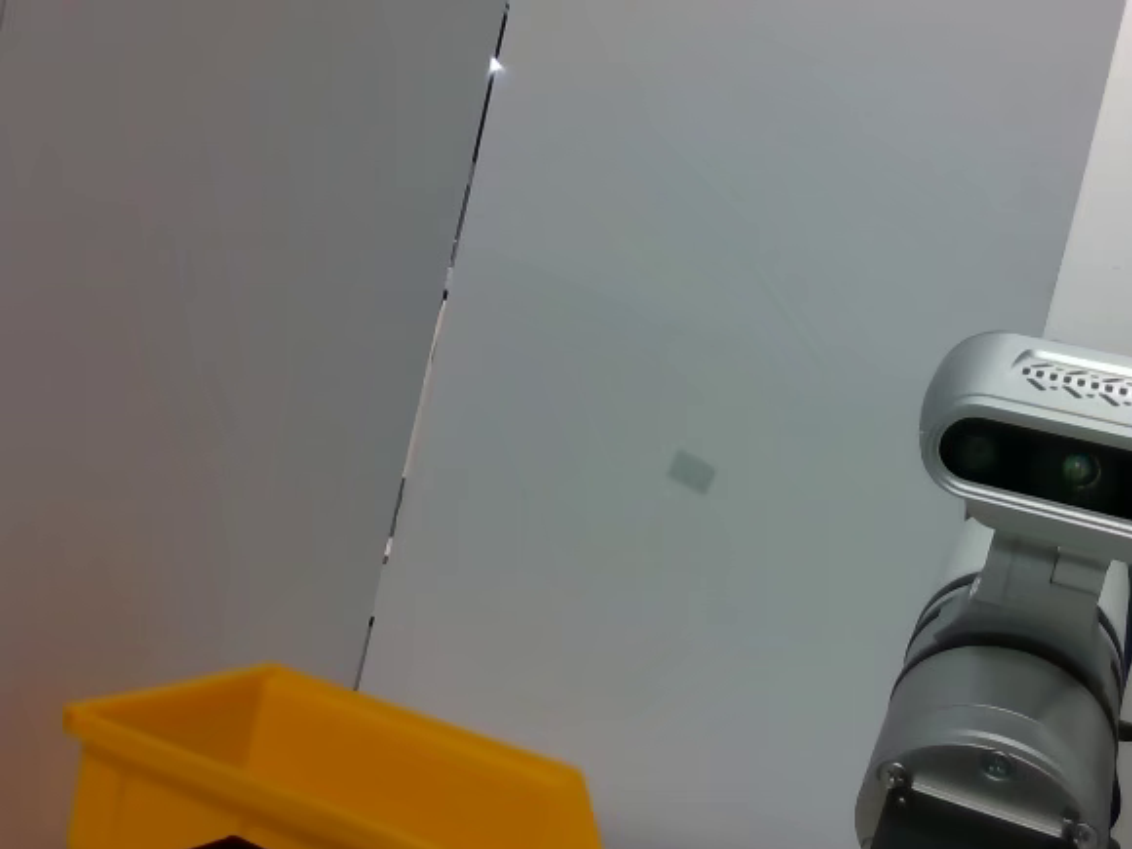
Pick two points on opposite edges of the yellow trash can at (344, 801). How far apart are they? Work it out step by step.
Physical size ≈ 21.8 cm
Edges: (77, 801), (588, 801)
Size in pixels = 588 - 77 = 511 px
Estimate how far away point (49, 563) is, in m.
0.528
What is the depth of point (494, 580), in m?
0.827
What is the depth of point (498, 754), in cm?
57.0
